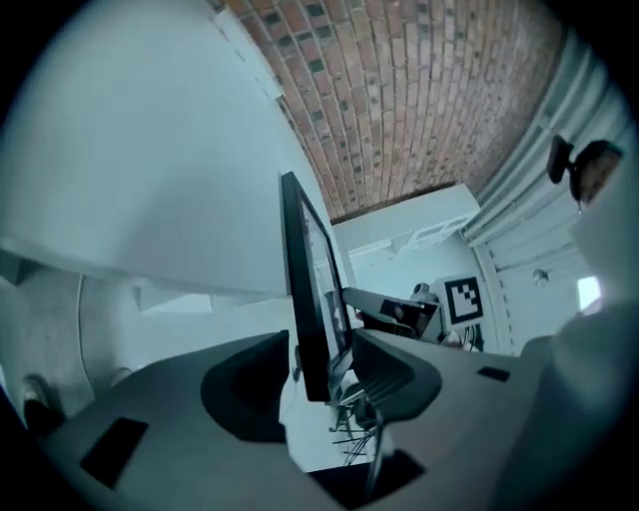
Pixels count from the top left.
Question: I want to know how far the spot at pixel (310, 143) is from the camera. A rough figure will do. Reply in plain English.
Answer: Somewhere near 0.56 metres.

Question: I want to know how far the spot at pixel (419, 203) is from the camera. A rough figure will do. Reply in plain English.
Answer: Somewhere near 1.02 metres.

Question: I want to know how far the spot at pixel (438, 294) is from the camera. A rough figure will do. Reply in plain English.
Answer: Somewhere near 0.15 metres.

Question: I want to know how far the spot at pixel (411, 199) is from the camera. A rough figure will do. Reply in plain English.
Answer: Somewhere near 1.04 metres.

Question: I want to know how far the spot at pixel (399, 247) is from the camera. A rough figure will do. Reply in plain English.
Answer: Somewhere near 1.45 metres.

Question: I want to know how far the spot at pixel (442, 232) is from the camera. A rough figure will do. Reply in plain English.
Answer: Somewhere near 1.14 metres.

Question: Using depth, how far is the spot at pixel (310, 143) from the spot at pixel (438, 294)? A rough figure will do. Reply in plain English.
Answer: Approximately 0.71 metres.

